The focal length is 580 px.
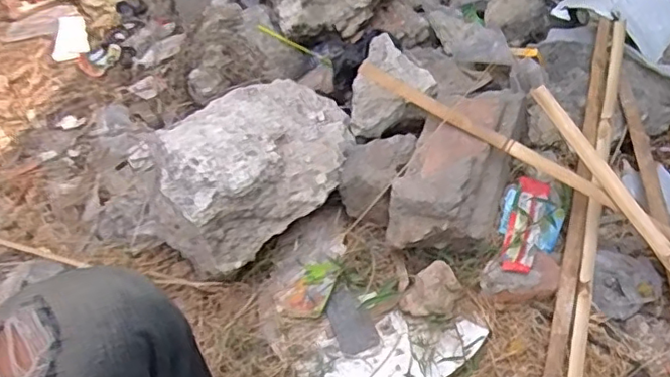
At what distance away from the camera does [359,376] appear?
2.837 feet

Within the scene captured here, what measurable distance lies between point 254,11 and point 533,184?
0.655 metres

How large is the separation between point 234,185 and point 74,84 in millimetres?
661

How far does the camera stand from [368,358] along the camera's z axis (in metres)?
0.879

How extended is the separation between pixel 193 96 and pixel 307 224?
370 millimetres

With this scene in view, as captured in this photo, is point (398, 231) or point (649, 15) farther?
point (649, 15)

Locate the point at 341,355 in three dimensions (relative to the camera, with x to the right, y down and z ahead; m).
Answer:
(0.013, 0.252, 0.891)

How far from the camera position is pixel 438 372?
837mm

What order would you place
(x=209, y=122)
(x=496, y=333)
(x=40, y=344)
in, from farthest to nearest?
(x=209, y=122) > (x=496, y=333) > (x=40, y=344)

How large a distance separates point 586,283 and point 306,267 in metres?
0.462

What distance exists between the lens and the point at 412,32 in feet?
4.135

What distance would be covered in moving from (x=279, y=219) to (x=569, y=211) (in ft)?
1.557

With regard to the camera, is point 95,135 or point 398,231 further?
point 95,135

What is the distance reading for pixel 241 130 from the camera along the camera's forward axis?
3.077ft

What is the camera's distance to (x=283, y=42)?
1.213m

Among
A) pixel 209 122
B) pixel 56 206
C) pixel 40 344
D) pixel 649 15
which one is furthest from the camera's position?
pixel 649 15

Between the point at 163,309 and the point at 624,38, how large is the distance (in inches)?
41.49

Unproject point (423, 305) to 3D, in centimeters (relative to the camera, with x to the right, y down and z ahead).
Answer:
(14.0, 18.3, 89.8)

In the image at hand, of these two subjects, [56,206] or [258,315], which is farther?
[56,206]

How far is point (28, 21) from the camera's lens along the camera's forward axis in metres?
1.462

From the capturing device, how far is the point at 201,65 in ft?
3.870

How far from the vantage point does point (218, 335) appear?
3.099 ft

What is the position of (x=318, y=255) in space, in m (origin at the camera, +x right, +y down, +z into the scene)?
(-0.022, 0.114, 1.015)
